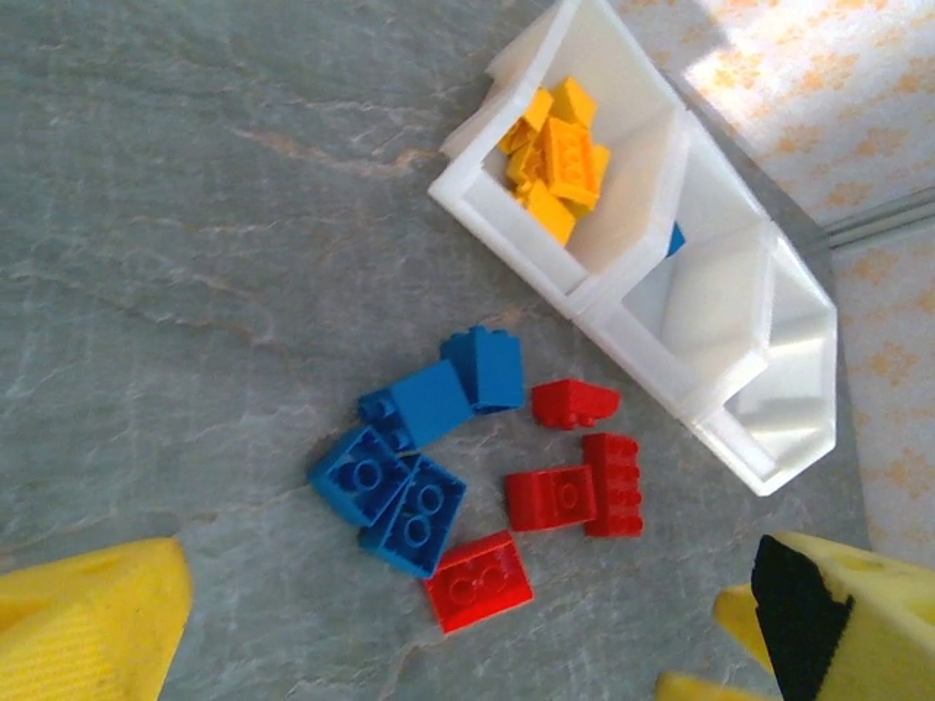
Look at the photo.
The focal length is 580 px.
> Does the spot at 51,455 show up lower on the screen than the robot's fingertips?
No.
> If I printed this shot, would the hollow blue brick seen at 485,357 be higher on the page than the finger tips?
Yes.
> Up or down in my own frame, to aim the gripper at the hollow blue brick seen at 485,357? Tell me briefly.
You'd move down.
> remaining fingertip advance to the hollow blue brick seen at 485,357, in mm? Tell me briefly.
Approx. 199 mm.
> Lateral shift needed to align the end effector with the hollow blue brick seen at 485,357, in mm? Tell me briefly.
That's 9 mm right.
